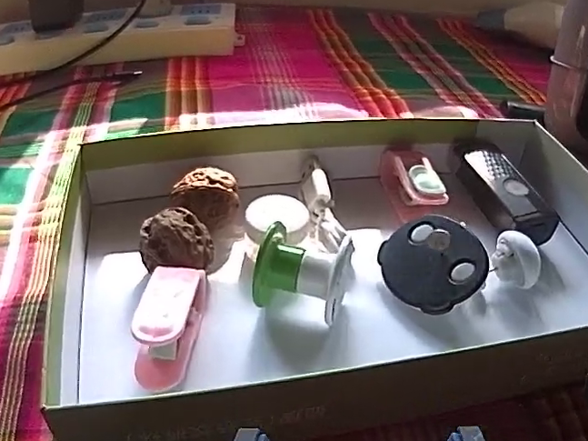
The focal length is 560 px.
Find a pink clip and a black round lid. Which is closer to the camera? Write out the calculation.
Pink clip: pixel (170, 325), depth: about 17.3 cm
Black round lid: pixel (433, 256), depth: about 22.6 cm
Compare the depths: 17.3 < 22.6
Answer: pink clip
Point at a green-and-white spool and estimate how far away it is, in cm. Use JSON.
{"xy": [304, 275], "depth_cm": 20.0}
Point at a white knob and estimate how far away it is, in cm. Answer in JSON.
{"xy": [520, 256], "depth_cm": 23.4}
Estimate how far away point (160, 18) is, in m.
0.40
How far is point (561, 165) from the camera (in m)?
0.28
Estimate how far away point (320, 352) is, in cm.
20.7
